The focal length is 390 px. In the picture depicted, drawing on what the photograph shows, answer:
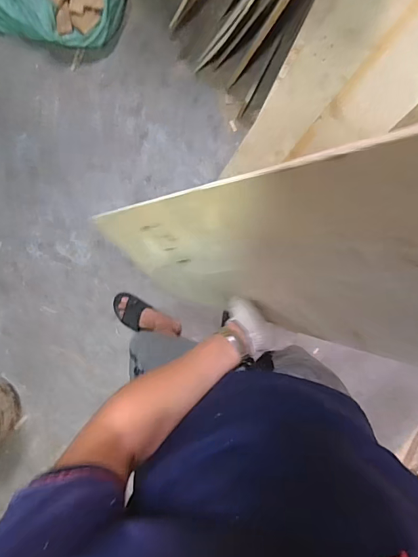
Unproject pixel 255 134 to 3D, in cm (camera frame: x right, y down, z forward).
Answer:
(13.8, -43.7, 115.9)

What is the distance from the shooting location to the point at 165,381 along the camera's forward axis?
1.569 feet

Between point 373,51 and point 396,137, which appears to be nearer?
point 396,137

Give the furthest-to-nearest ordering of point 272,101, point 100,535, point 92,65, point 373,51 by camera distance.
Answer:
point 92,65
point 272,101
point 373,51
point 100,535

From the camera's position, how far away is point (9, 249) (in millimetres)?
1351

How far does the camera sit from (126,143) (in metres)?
1.367

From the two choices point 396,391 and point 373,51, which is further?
point 396,391

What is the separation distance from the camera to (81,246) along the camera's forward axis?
135.6cm

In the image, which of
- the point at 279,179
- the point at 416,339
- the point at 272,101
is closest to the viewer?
the point at 279,179

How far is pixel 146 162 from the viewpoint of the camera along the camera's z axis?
4.519 feet

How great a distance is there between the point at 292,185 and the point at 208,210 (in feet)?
0.547

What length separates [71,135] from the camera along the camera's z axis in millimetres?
1361

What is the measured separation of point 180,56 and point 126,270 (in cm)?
80.0

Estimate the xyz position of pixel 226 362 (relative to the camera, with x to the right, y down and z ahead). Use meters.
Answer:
(0.023, 0.115, 0.536)

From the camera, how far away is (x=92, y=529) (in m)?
0.277

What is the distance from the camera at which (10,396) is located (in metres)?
1.294

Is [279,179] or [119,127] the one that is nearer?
[279,179]

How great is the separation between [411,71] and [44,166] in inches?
45.64

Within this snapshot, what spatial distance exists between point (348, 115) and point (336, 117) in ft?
0.100

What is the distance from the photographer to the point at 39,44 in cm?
130.4

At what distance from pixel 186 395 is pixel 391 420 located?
1141mm

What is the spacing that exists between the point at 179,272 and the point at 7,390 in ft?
3.037

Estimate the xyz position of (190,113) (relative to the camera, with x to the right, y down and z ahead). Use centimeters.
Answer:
(-6.9, -60.0, 138.2)
